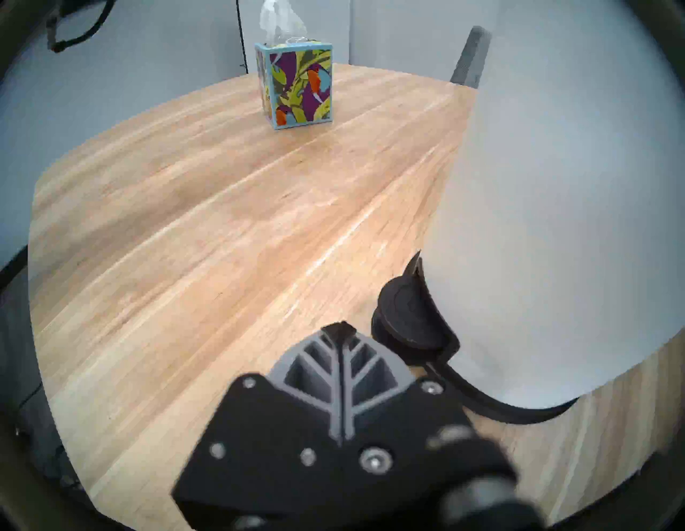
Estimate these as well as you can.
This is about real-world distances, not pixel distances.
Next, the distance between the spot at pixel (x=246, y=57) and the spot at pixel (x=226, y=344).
82.2 inches
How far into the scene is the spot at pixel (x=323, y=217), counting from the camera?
11.4 inches
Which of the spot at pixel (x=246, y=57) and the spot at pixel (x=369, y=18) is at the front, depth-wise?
the spot at pixel (x=246, y=57)
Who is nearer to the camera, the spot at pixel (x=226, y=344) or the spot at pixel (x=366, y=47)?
the spot at pixel (x=226, y=344)
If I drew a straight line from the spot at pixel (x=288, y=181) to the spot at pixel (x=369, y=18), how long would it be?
108.0 inches
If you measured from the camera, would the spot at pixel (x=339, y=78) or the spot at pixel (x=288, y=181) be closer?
the spot at pixel (x=288, y=181)
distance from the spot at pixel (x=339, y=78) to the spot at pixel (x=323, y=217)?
23.9 inches
